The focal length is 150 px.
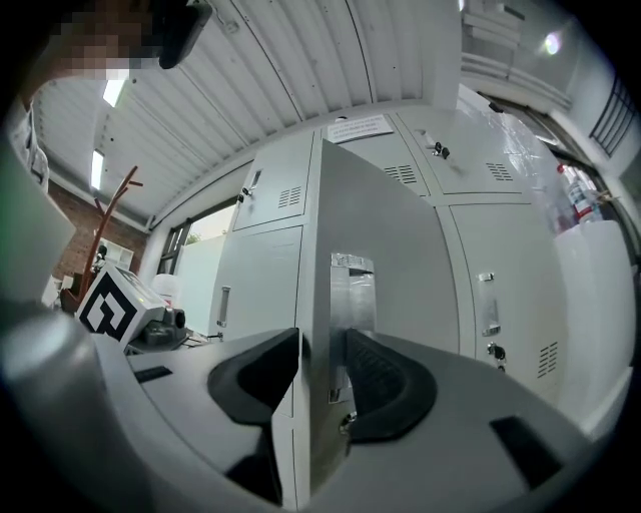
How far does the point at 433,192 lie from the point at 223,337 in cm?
60.4

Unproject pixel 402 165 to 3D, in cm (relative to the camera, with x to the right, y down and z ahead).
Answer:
(19.8, -22.1, 31.7)

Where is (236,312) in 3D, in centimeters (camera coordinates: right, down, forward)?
(-21.2, 14.2, 33.3)

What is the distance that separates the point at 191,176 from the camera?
1.797m

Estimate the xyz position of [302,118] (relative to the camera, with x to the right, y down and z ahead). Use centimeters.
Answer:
(-19.9, -140.3, 123.9)

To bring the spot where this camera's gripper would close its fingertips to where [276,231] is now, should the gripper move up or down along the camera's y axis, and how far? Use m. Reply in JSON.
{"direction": "up", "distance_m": 0.111}

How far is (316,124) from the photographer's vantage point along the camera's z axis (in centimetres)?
116.7

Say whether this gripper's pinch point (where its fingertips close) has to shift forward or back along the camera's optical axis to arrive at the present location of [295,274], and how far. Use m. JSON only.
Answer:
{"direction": "forward", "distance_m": 0.207}

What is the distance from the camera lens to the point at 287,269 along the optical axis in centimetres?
32.5

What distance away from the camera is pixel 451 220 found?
23.8 centimetres

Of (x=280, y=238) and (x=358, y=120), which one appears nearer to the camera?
(x=280, y=238)

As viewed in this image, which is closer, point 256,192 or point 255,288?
point 255,288

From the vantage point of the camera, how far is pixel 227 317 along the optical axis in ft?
1.106

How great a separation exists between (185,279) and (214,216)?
3.485 feet

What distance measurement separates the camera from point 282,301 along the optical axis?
0.990 feet

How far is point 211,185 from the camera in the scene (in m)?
1.765

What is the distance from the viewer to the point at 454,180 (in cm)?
25.8

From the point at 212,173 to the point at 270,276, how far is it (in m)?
2.227

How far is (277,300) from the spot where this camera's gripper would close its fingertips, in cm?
22.3

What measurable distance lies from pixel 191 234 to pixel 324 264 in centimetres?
323.7

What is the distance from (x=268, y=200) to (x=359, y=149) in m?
0.310

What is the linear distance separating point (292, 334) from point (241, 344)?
0.035m

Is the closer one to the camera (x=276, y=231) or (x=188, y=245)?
(x=276, y=231)

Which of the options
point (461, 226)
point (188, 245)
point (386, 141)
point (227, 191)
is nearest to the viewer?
point (461, 226)

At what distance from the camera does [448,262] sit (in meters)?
0.219

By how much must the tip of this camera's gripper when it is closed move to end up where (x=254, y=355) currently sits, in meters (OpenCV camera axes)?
(-0.024, -0.007, -0.049)

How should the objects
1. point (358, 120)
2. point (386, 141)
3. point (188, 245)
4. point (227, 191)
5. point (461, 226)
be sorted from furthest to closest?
point (188, 245), point (227, 191), point (358, 120), point (386, 141), point (461, 226)
